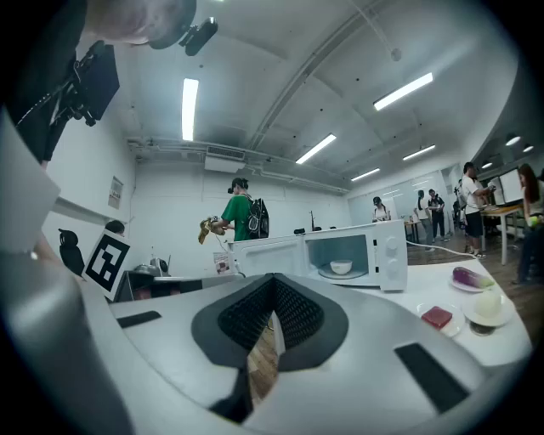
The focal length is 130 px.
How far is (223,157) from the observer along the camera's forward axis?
2774 mm

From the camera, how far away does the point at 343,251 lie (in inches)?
27.15

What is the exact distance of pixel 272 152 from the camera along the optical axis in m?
3.764

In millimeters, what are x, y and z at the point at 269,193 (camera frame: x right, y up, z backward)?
(-124, 597, -3940)

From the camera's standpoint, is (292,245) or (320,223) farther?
(320,223)

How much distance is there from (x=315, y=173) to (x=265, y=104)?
3.341m

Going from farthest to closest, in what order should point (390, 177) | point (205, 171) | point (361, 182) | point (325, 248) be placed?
point (361, 182) > point (390, 177) > point (205, 171) > point (325, 248)

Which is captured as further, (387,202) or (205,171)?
(387,202)

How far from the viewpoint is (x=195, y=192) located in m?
2.907

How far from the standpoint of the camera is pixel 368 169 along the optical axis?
15.356 ft

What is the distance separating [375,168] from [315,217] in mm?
3391

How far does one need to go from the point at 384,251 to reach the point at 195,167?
3867 mm

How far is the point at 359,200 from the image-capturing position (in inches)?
204.89

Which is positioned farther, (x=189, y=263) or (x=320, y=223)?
(x=320, y=223)

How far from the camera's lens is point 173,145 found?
2231mm

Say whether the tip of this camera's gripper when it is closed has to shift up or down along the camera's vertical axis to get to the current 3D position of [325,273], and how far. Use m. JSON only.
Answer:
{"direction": "down", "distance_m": 0.231}

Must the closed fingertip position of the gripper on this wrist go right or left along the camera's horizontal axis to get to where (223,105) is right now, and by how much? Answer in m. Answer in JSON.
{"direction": "left", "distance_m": 0.951}

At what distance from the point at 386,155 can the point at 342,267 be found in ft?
19.771

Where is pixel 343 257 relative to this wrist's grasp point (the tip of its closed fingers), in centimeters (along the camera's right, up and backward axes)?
(42.3, -21.3, -57.8)

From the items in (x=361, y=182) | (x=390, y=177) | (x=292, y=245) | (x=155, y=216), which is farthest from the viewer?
(x=361, y=182)

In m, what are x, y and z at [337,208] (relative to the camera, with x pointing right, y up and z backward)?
(2.809, 0.172, -5.355)

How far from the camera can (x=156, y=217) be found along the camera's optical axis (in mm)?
2337

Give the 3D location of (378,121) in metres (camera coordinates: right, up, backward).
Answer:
(2.834, 2.453, -2.434)

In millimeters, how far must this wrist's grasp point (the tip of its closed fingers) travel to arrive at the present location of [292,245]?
475

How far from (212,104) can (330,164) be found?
14.117 feet

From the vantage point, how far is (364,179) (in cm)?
504.5

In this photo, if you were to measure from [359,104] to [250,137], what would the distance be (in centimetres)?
273.5
